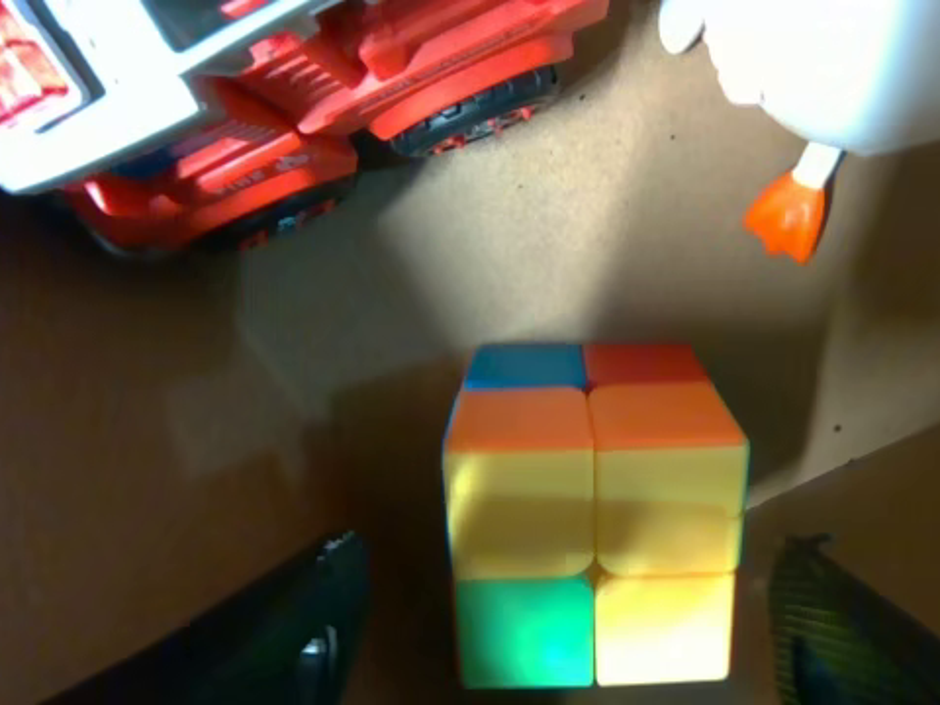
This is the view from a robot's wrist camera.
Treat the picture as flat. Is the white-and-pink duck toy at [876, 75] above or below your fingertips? The white-and-pink duck toy at [876, 75] appears above the fingertips in the picture.
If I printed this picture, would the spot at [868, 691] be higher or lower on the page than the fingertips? The spot at [868, 691] is lower in the picture.
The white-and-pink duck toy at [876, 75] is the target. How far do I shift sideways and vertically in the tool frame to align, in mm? Shift 45 mm to the right and 69 mm up.
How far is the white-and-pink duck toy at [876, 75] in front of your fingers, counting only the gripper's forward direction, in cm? 2.6 cm from the fingertips.
